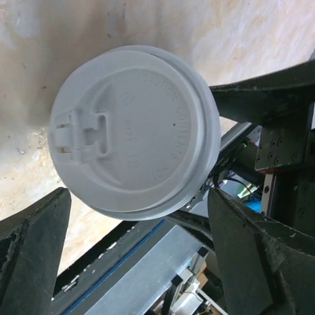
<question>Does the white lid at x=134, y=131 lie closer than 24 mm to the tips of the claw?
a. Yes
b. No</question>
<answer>b. No</answer>
